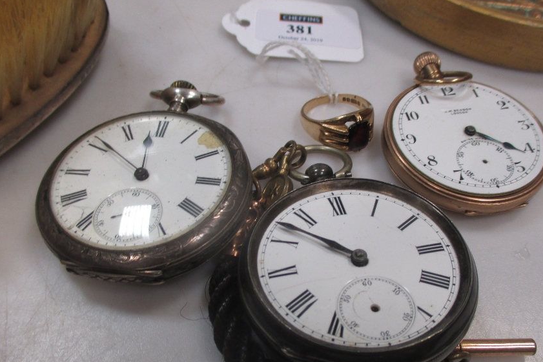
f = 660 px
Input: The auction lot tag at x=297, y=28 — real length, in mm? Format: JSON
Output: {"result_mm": 45}
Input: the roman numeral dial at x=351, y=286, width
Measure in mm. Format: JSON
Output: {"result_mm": 45}
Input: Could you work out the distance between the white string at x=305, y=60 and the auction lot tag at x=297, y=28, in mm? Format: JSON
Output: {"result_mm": 20}
